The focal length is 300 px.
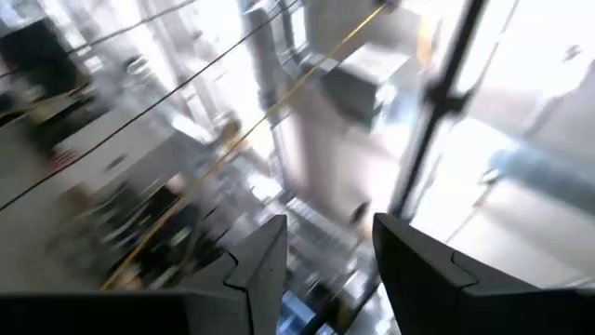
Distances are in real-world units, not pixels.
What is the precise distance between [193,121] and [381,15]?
2922 mm

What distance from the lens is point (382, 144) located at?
9.381 feet

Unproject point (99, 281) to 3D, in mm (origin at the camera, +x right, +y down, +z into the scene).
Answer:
(-2563, 1408, 3801)

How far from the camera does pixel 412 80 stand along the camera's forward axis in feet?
7.506

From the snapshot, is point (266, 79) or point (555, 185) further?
point (266, 79)

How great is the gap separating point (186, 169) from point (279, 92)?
1942 mm

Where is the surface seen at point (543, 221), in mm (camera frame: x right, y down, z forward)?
(1963, 403, 2404)

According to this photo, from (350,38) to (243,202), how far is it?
315.5 centimetres

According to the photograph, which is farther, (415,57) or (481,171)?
(481,171)

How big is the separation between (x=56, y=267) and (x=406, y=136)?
3944 millimetres

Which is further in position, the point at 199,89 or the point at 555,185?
the point at 199,89

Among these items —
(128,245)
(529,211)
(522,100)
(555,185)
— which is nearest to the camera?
(522,100)

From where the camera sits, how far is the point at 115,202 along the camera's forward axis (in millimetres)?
3874

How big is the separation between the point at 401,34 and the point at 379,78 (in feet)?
1.262

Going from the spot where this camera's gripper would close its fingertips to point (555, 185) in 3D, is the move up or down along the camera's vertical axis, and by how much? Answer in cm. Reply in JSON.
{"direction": "down", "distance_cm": 8.6}

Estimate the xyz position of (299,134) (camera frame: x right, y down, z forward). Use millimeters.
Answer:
(-3, -411, 3409)

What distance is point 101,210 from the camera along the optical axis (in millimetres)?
3807

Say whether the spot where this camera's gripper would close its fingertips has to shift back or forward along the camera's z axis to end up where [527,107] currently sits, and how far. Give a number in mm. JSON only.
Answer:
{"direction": "forward", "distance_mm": 1721}

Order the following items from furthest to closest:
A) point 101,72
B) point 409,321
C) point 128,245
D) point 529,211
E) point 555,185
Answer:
1. point 128,245
2. point 101,72
3. point 529,211
4. point 555,185
5. point 409,321

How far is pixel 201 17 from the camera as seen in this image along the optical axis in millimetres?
2949

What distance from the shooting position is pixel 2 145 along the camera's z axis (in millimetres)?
3221

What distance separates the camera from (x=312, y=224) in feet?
15.045

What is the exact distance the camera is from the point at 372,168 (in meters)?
3.167

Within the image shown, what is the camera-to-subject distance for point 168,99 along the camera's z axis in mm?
3950

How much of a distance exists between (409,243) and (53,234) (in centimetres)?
466.4

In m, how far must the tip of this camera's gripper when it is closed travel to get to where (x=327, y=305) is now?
1.310

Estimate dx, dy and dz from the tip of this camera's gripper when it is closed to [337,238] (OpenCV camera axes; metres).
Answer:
(0.557, 1.020, 4.520)
